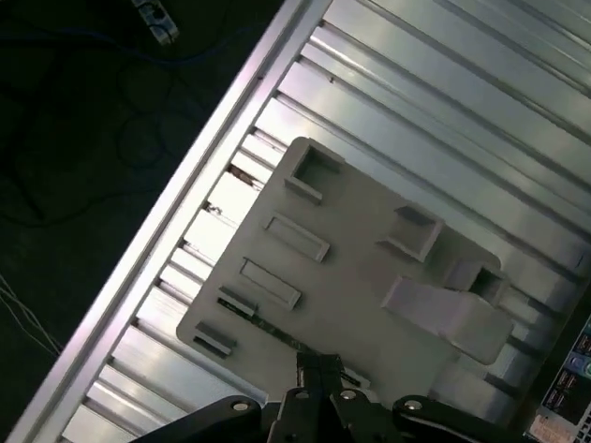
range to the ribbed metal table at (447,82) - 34.4 centimetres
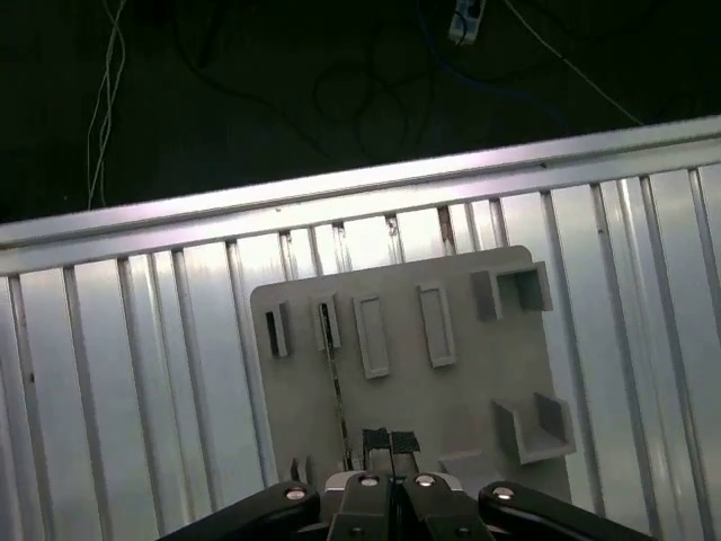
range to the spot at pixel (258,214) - 33.2 centimetres
